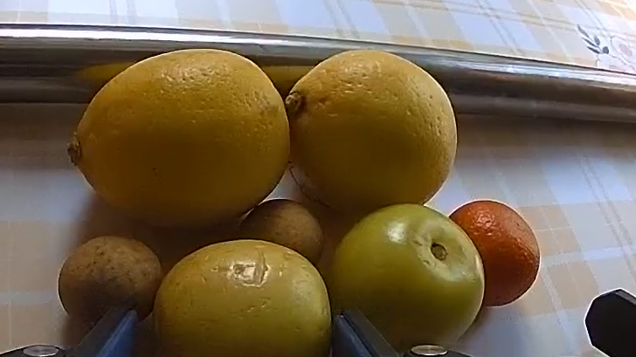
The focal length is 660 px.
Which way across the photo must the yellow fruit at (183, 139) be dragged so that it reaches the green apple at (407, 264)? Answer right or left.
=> Right
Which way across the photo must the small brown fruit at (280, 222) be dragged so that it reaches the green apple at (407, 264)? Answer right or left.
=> Right
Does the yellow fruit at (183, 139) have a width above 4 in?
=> No
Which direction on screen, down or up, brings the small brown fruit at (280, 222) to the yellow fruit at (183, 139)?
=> Up
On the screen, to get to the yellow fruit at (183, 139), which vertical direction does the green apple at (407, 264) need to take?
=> Up
